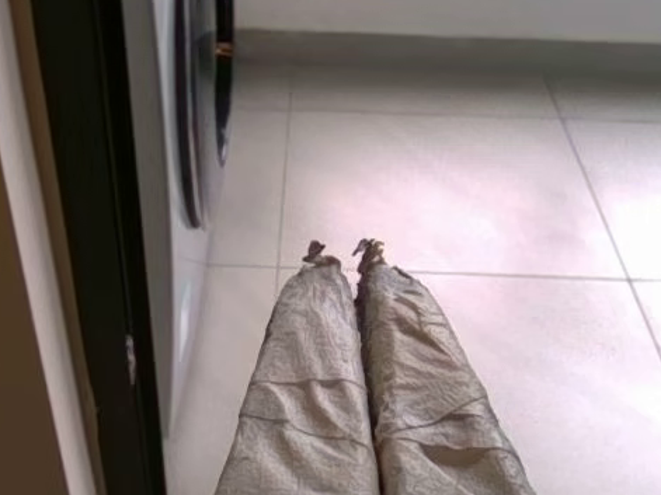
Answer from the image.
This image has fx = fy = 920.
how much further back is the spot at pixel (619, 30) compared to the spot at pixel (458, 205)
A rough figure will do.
Depth difference is 0.5 m.
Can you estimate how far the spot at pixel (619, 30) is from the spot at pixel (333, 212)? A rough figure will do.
It's about 1.0 m.
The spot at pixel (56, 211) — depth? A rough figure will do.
Approximately 0.6 m.
